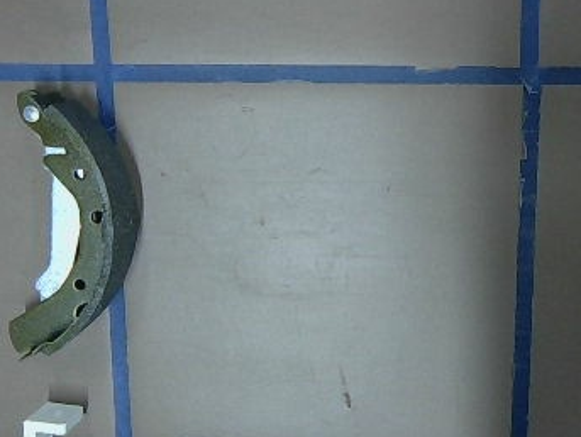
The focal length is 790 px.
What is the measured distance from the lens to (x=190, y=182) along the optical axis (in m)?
0.463

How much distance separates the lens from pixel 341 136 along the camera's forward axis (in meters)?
0.441

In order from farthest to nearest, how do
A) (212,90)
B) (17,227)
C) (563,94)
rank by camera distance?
(17,227), (212,90), (563,94)

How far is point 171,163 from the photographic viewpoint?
1.518 ft

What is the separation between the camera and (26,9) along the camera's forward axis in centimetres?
45.7

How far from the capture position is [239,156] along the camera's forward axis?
45.4cm

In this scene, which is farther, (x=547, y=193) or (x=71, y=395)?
(x=71, y=395)

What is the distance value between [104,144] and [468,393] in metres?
0.254

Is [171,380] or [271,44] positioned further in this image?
[171,380]

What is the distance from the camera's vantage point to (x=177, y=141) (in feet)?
1.506

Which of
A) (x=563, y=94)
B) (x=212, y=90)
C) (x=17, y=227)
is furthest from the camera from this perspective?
(x=17, y=227)

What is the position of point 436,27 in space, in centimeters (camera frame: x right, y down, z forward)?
(7.9, -10.4, 41.7)

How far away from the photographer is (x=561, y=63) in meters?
0.409

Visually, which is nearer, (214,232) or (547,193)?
(547,193)

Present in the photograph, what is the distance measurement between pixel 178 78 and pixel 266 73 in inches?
1.99

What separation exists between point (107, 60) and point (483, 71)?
21.2 cm

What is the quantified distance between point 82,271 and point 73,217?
0.031 meters

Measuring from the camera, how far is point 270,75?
44.0 centimetres

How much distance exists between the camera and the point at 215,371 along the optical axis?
0.488 meters

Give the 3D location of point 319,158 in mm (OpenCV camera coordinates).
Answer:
(16, -34, 446)

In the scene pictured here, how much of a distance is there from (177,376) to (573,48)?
11.87 inches

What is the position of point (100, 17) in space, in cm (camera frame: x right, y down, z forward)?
(-10.6, -11.3, 45.0)

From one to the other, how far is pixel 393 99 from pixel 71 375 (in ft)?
0.852
